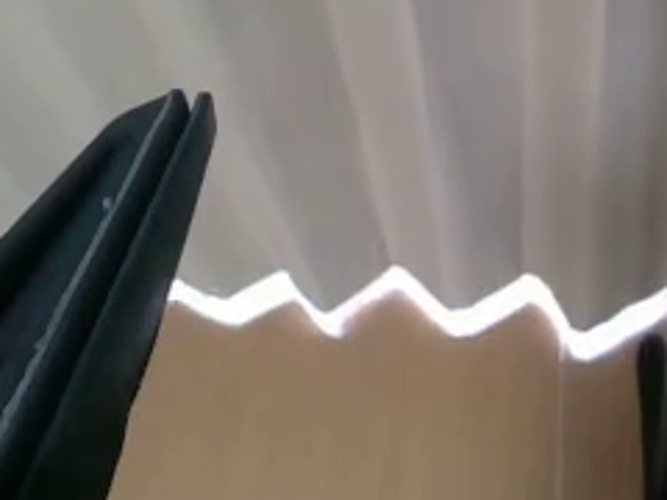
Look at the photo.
Quick sanity check: point (84, 245) more than 20 centimeters out from the camera? Answer in JSON. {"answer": false}
Estimate how far from the lens point (462, 237) is. Measure in centimetres. A rough figure will do. Answer in JSON. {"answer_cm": 114}
Point (548, 43) is how far from the camera in centimetres? A rough figure will do. Answer in JSON. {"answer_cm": 88}
Which sits further from the lens, point (482, 126) or point (387, 231)? Answer in JSON. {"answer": "point (387, 231)"}
